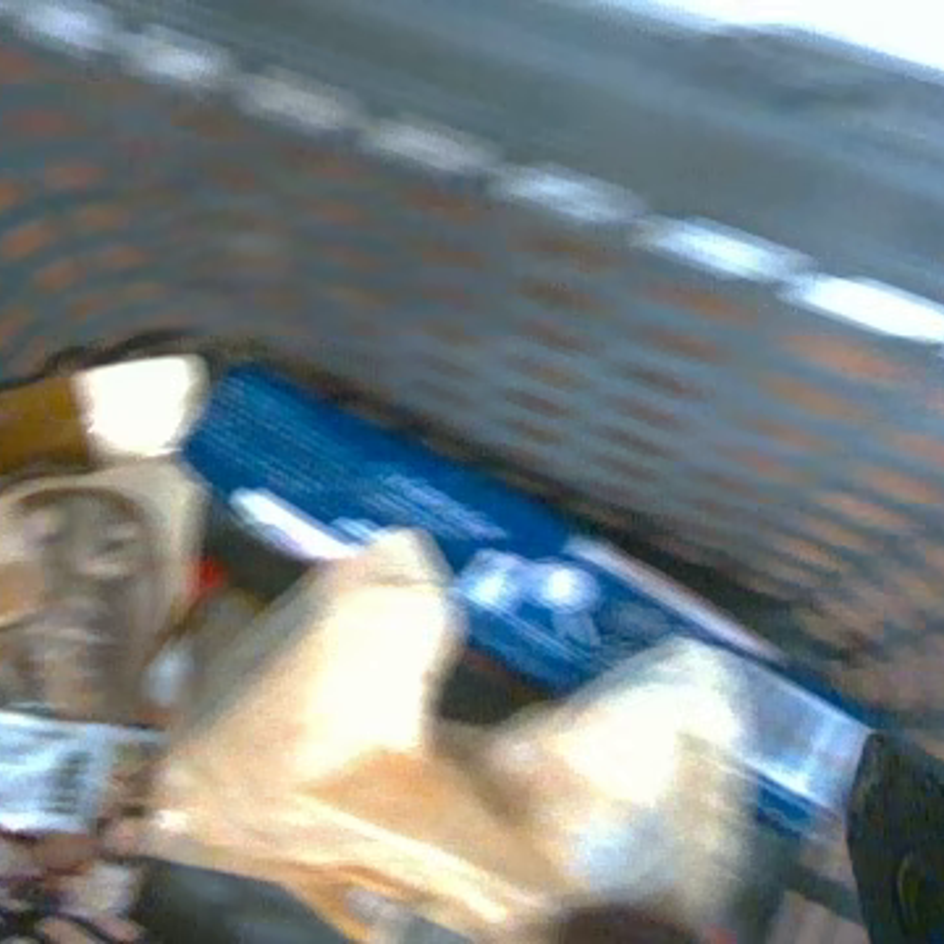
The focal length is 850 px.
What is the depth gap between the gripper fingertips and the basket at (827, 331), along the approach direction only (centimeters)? 12.4 centimeters more.
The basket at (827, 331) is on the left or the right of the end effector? right
